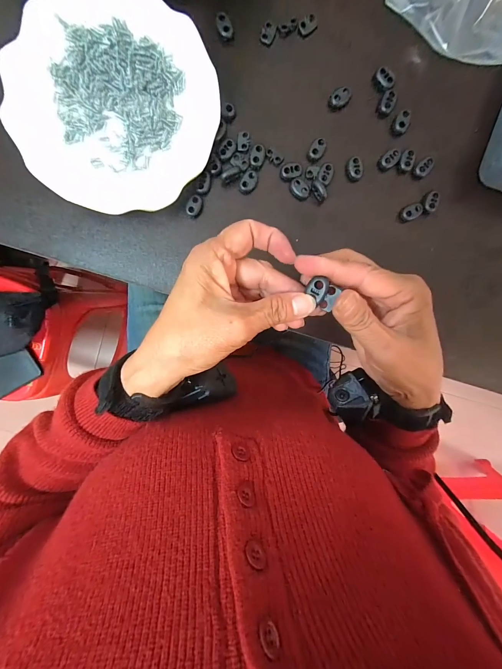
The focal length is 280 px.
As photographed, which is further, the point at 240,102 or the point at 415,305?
the point at 240,102

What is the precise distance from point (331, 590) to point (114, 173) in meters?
0.350

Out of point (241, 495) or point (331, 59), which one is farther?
point (331, 59)

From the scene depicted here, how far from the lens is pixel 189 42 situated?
242mm

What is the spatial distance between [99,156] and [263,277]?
0.694 feet

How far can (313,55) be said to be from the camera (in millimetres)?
269

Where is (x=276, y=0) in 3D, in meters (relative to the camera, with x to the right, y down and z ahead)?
(0.024, -0.312, 0.261)

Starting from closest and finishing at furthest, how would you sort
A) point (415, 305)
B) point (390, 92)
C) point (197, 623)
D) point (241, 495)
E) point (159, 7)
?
point (197, 623) < point (241, 495) < point (415, 305) < point (159, 7) < point (390, 92)

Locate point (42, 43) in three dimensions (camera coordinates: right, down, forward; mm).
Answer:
(-180, -252, 241)

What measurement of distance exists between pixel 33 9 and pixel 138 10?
3.31 inches

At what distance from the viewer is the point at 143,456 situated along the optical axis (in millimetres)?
175

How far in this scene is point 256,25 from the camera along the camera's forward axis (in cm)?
26.2

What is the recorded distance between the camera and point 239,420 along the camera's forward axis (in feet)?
0.685

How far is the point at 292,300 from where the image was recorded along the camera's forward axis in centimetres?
18.6

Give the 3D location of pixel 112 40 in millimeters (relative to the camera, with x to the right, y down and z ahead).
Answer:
(-121, -256, 244)

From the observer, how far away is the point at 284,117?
0.907ft

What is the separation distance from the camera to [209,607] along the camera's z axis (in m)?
0.122

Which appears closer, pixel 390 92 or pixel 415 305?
pixel 415 305

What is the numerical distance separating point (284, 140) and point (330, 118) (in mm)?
50

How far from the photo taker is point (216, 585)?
0.128 meters

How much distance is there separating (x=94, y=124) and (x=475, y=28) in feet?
1.173

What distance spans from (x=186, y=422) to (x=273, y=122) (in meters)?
0.291

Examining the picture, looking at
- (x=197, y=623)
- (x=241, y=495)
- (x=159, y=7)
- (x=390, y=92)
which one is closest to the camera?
(x=197, y=623)
